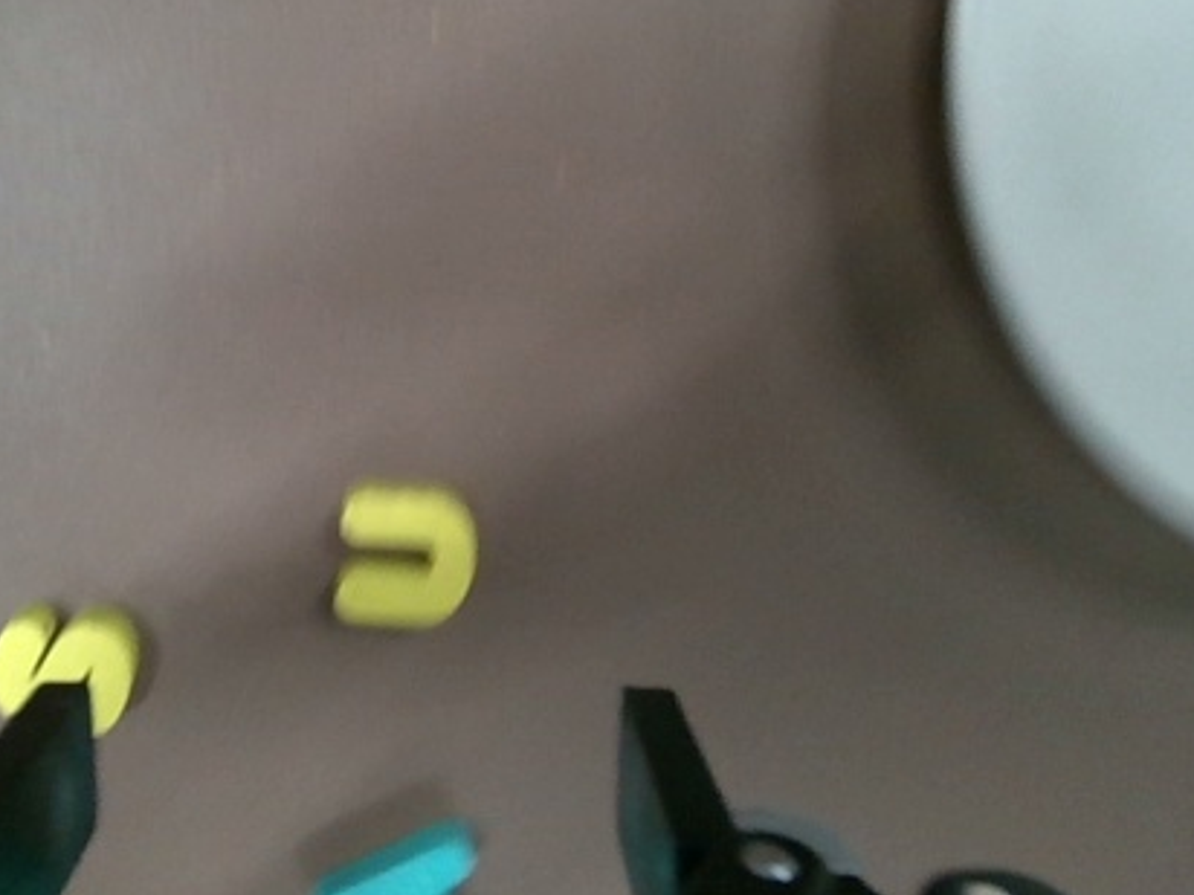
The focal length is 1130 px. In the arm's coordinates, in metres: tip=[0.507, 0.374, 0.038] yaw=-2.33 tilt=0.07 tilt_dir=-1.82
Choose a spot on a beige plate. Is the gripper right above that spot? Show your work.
Beige plate: pixel (1186, 146)
Going straight down, the gripper lands at: (363, 625)
Error right in the picture ≈ 0.156 m
Error up in the picture ≈ 0.087 m
Picture right, in the arm's axes = (cos(yaw), sin(yaw)) = (cos(-2.33), sin(-2.33)) = (-0.688, -0.725)
Picture up, in the arm's axes = (-sin(yaw), cos(yaw)) = (0.725, -0.688)
Move = error right × picture right + error up × picture up = 0.156 × (-0.688, -0.725) + 0.087 × (0.725, -0.688) = (-0.044, -0.173) m
New position = tip + move = (0.507, 0.374) + (-0.044, -0.173) = (0.463, 0.201) m
Distance to move = √((-0.044)² + (-0.173)²) = 0.179 m
Lined up (within 0.02 m)? 0.179 ≥ 0.02, so no
